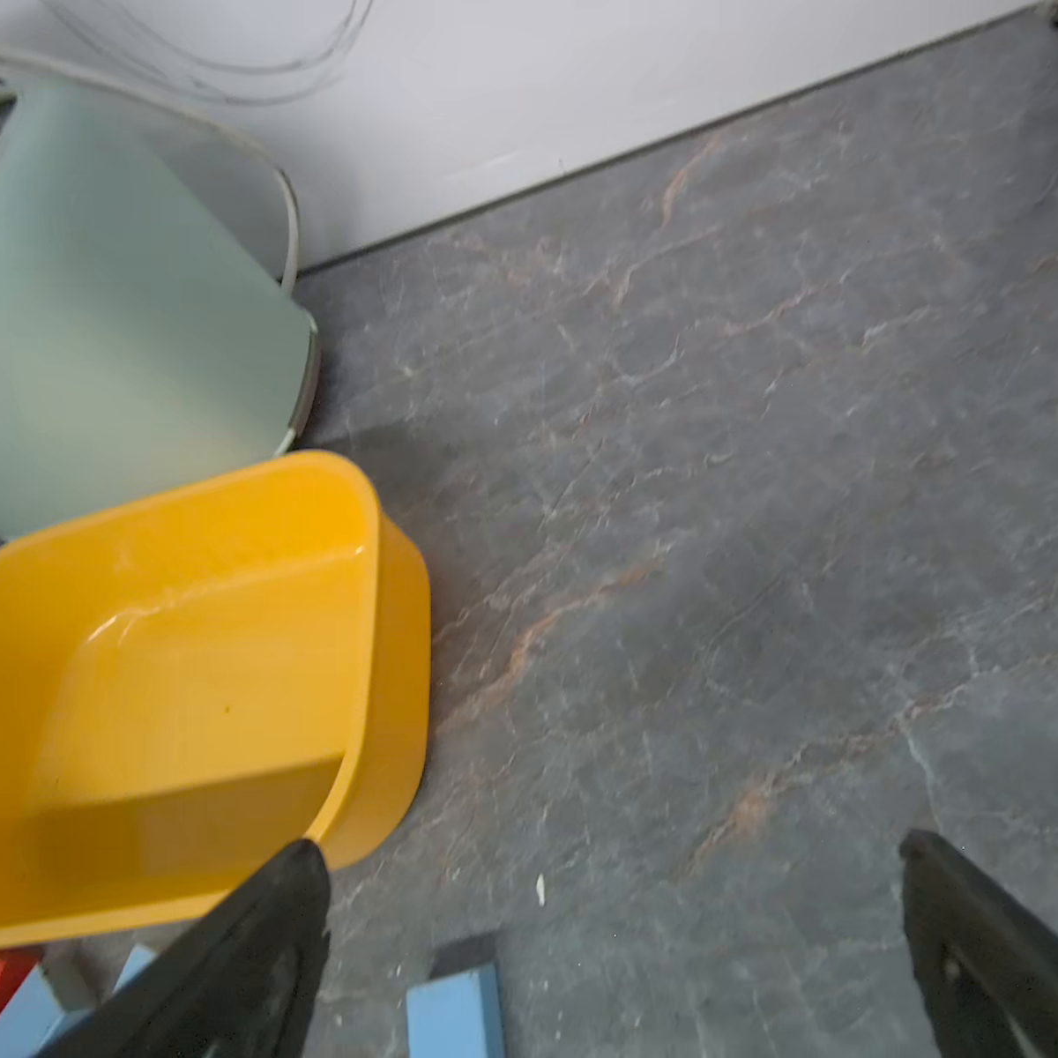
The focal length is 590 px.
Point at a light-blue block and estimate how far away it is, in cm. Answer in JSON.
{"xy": [450, 1008], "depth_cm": 20.6}
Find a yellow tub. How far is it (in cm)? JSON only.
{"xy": [157, 707], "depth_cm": 30.3}
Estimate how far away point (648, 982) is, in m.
0.206
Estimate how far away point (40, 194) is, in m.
0.227
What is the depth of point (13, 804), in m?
0.290
